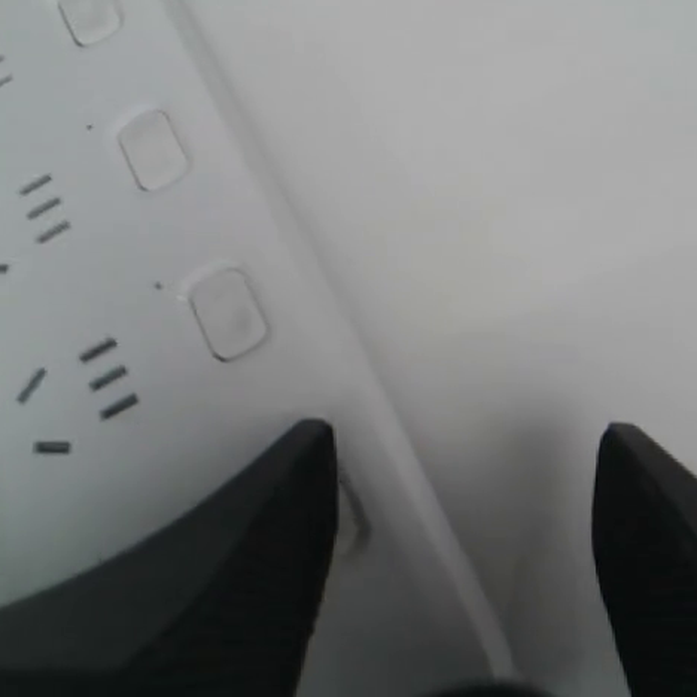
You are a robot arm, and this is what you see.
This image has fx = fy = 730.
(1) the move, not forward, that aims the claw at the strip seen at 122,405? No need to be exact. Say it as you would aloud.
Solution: Six centimetres left / one centimetre up
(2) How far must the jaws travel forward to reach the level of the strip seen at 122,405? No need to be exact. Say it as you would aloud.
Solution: Two centimetres
